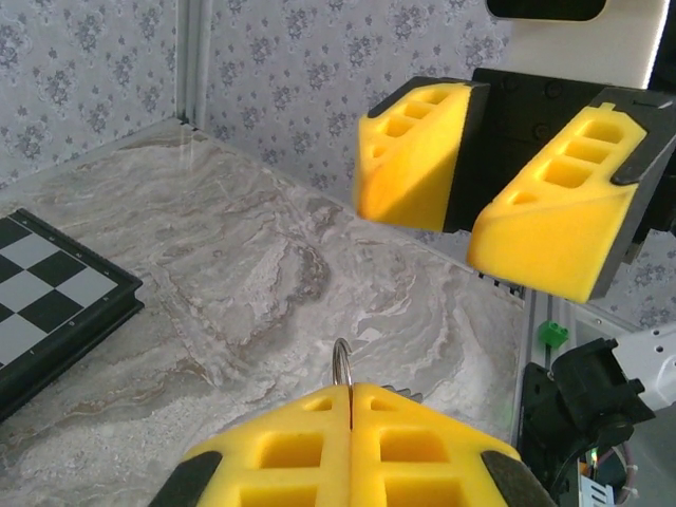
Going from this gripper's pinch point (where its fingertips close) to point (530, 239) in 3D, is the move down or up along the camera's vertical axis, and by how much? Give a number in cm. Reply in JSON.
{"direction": "up", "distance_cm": 3.9}

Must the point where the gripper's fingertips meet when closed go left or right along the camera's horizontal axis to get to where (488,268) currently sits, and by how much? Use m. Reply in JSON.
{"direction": "right", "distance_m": 0.035}

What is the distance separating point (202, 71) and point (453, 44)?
18.52 inches

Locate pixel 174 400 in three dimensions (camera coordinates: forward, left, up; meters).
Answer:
(0.411, 0.168, -0.146)

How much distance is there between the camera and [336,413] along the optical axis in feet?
0.25

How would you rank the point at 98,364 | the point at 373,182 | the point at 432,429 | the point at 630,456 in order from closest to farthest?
the point at 432,429, the point at 373,182, the point at 98,364, the point at 630,456

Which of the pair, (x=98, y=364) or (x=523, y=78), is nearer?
(x=523, y=78)

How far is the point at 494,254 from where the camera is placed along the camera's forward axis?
102 mm

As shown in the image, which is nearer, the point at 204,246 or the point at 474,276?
the point at 204,246

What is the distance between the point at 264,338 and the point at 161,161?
380 mm

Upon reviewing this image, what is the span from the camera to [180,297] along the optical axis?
502 millimetres

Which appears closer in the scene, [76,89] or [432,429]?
[432,429]

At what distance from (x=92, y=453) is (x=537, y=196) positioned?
41.7 cm

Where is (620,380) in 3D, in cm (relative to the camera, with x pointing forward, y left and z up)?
(39.6, -26.8, -12.2)

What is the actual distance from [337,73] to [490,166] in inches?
23.38

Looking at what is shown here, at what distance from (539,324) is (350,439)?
666mm

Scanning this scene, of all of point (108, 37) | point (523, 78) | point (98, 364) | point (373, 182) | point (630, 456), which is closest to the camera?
point (373, 182)

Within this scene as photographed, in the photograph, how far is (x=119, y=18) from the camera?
61.5 centimetres

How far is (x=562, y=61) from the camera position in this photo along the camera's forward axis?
0.481 ft

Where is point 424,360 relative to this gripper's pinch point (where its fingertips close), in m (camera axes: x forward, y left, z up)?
(0.442, -0.103, -0.103)

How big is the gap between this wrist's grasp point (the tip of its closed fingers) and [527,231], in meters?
0.06

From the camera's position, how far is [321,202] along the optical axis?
0.72 meters

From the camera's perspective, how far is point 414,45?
62.6cm

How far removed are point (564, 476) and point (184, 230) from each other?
566 millimetres

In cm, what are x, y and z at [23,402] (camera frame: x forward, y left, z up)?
(36.9, 28.8, -13.4)

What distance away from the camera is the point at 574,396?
16.52 inches

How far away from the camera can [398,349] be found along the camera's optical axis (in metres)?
0.54
